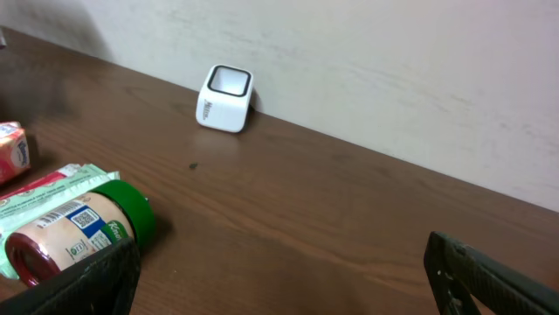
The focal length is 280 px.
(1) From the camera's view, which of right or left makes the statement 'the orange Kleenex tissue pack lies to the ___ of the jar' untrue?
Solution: Right
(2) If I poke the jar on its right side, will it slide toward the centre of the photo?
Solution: No
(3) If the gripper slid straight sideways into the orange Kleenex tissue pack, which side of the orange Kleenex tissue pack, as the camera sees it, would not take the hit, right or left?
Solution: Left
